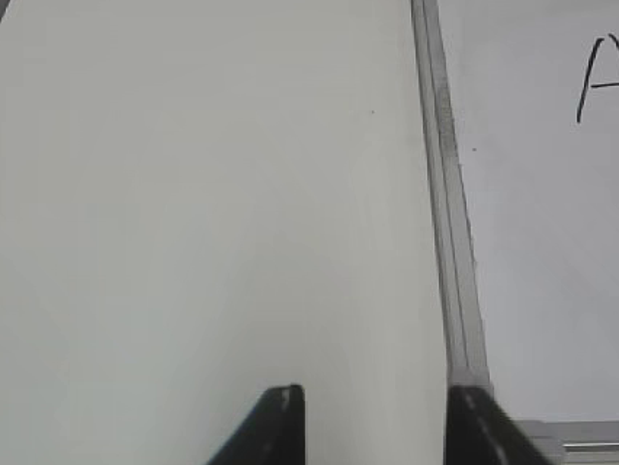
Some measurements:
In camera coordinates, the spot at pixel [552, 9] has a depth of 0.553 meters.
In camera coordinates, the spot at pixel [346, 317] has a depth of 0.406 meters.
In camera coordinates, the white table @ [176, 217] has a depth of 0.464 meters.
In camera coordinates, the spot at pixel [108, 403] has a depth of 0.387 meters.
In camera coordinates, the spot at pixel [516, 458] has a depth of 0.090 meters.
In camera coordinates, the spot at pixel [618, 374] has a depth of 0.366 meters.
